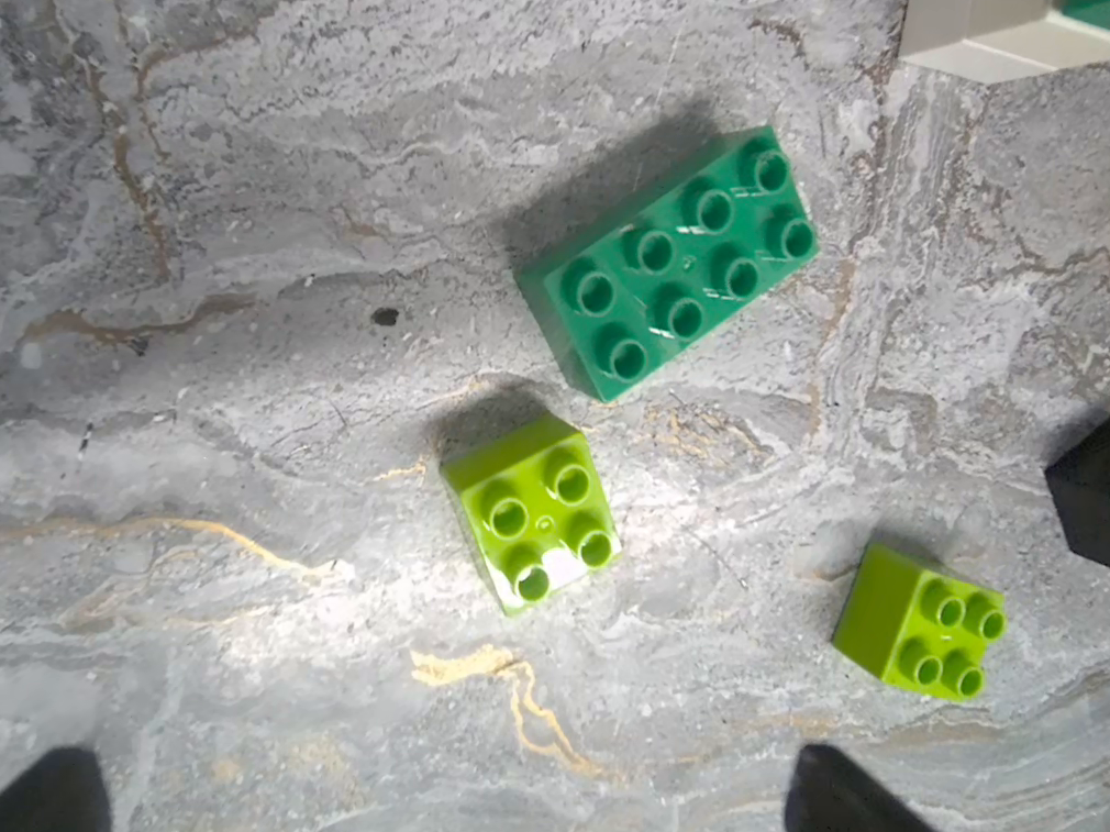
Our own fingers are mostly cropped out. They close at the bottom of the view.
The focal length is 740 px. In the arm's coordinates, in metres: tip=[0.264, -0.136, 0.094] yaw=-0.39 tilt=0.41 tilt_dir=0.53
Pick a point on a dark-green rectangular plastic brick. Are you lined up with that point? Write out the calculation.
Dark-green rectangular plastic brick: at (701, 242)
Where the gripper would land: (360, 558)
Offset right in the image ~ 0.073 m
Offset up in the image ~ 0.069 m
Image right, in the arm's axes = (cos(yaw), sin(yaw)) = (cos(-0.39), sin(-0.39)) = (0.925, -0.380)
Image up, in the arm's axes = (-sin(yaw), cos(yaw)) = (0.380, 0.925)
Move = offset right * image right + offset up * image up = 0.073 * (0.925, -0.380) + 0.069 * (0.380, 0.925) = (0.094, 0.036) m
Goal = tip + move = (0.264, -0.136) + (0.094, 0.036) = (0.358, -0.100) m
Distance to move = sqrt(0.094**2 + 0.036**2) = 0.101 m
Lined up (within 0.02 m)? 0.101 >= 0.02, so no
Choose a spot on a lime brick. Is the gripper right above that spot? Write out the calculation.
Lime brick: at (921, 622)
Where the gripper would land: (360, 558)
Offset right in the image ~ 0.146 m
Offset up in the image ~ -0.023 m
Image right, in the arm's axes = (cos(yaw), sin(yaw)) = (cos(-0.39), sin(-0.39)) = (0.925, -0.380)
Image up, in the arm's axes = (-sin(yaw), cos(yaw)) = (0.380, 0.925)
Move = offset right * image right + offset up * image up = 0.146 * (0.925, -0.380) + (-0.023) * (0.380, 0.925) = (0.126, -0.077) m
Goal = tip + move = (0.264, -0.136) + (0.126, -0.077) = (0.390, -0.213) m
Distance to move = sqrt(0.126**2 + (-0.077)**2) = 0.148 m
Lined up (within 0.02 m)? 0.148 >= 0.02, so no
